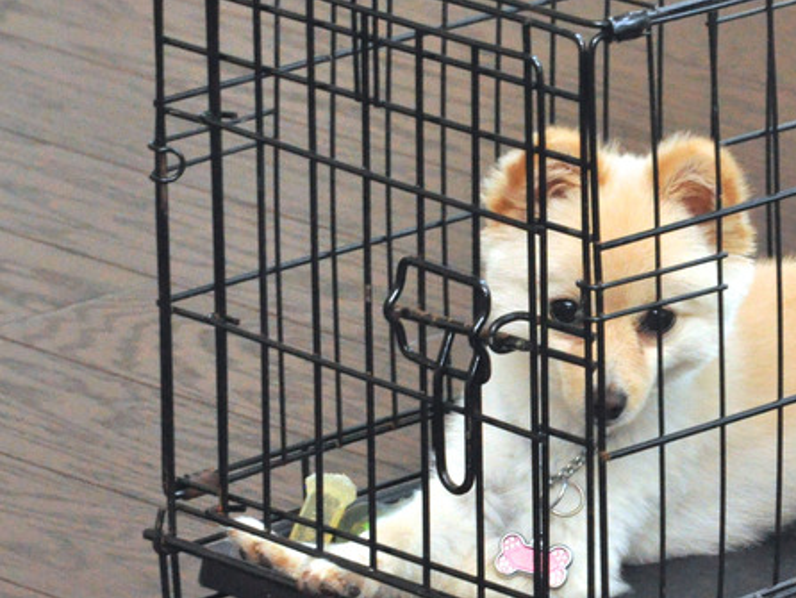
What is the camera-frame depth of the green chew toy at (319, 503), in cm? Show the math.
Edges: (336, 473), (315, 543)
Real size across the view ≈ 4.2 cm
Size in pixels = √((336 − 315)² + (543 − 473)²) = 73 px
Focal length ≈ 5630 px
Depth = focal length × real size / size in pixels = 5630 × 4.2 / 73 = 323.9 cm
